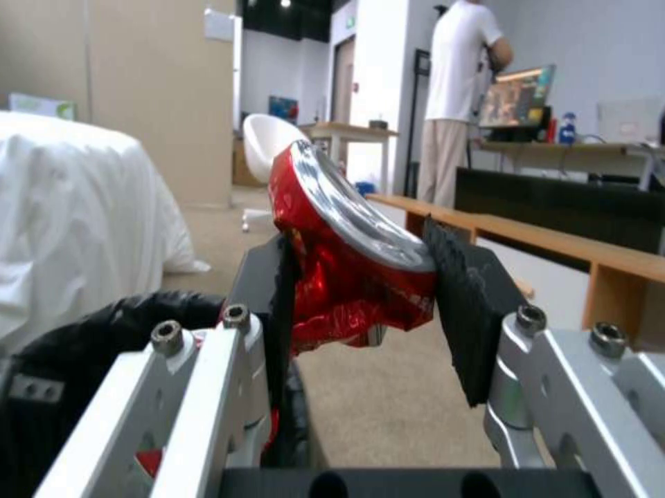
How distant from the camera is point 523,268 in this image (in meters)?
1.247

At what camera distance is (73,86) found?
2.945 m

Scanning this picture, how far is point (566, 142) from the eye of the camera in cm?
234.2

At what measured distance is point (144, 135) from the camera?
133.24 inches

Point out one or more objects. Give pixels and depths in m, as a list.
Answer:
- can (339,284): 0.109 m

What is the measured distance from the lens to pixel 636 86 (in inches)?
106.37

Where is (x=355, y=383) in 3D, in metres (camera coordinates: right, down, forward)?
(0.073, 0.330, 1.099)

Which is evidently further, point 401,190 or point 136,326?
point 401,190

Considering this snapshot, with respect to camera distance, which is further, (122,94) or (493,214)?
(122,94)

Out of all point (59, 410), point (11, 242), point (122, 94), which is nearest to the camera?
point (59, 410)

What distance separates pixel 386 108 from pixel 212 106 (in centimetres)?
202.7

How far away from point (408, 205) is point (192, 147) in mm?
2590

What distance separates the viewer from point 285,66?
6091 mm

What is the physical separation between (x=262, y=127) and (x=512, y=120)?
6.776ft

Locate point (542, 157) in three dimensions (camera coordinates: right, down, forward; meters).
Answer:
(1.586, -0.522, 2.552)

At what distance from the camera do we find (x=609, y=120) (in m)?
2.240

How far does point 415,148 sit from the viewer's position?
4.053 metres

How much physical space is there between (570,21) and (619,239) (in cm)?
276.7
